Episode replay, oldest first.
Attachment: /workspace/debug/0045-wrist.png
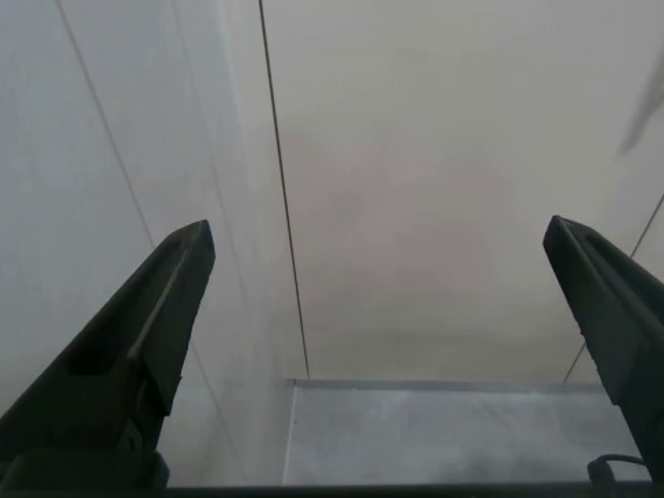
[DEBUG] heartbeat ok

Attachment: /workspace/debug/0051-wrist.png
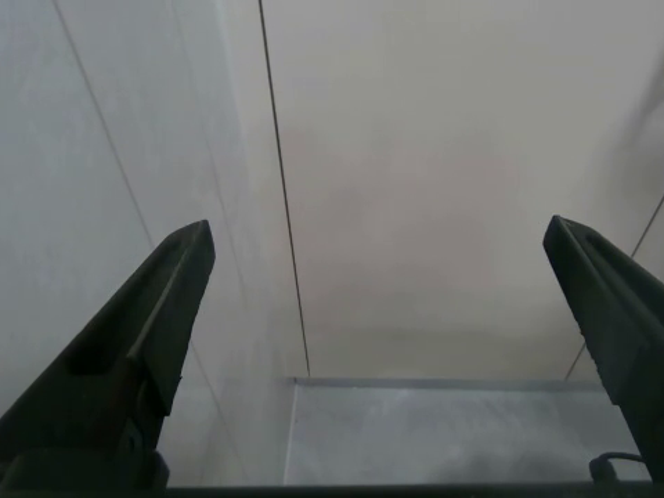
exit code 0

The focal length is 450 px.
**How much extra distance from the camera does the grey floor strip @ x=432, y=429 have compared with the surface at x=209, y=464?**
33.2 cm.

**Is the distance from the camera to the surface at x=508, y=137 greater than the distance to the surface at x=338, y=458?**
No.

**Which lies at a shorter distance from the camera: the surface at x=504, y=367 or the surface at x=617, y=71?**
The surface at x=617, y=71.

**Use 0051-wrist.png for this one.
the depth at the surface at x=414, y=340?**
63.8 cm.

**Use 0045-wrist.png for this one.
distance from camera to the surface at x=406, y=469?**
63.9 cm.

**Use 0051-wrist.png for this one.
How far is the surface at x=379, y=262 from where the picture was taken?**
53.9 cm.

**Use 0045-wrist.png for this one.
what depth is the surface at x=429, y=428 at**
67.9 cm.

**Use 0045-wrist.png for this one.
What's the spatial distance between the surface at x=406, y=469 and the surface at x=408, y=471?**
0.4 cm.

